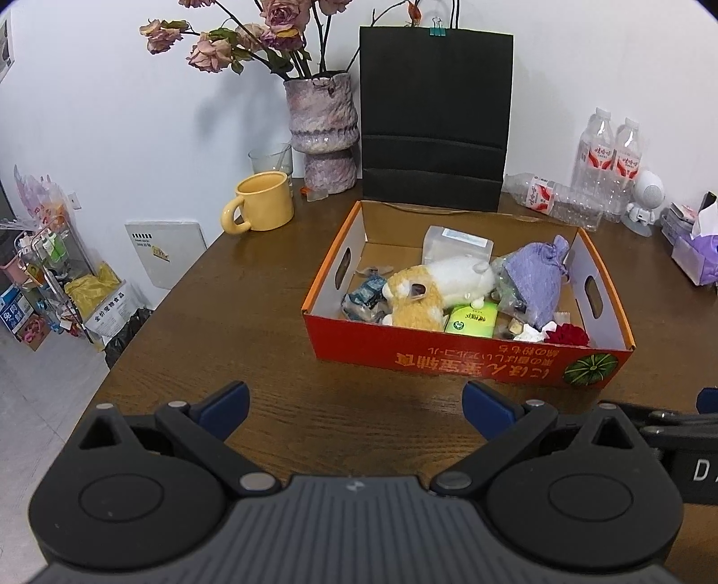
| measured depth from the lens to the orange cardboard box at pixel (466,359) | 12 in |
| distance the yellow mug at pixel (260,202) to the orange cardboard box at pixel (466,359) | 16 in |
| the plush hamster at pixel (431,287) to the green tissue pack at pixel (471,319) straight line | 2 in |
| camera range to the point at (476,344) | 11 in |
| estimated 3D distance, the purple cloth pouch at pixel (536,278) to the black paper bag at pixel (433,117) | 13 in |
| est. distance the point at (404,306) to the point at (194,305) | 12 in |
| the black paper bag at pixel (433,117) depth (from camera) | 19 in |
